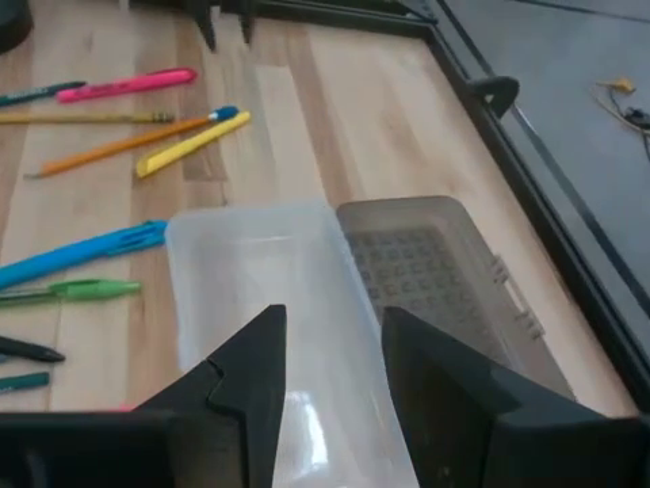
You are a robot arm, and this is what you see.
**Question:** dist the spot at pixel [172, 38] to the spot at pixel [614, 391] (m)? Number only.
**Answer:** 0.564

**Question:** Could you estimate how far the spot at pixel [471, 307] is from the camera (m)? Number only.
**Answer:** 0.391

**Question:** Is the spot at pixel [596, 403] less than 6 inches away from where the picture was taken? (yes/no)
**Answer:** no

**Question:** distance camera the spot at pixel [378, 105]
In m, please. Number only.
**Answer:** 0.533

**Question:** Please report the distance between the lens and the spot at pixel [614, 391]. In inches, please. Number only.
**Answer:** 15.3

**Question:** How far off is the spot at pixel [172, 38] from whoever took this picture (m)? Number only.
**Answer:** 0.494

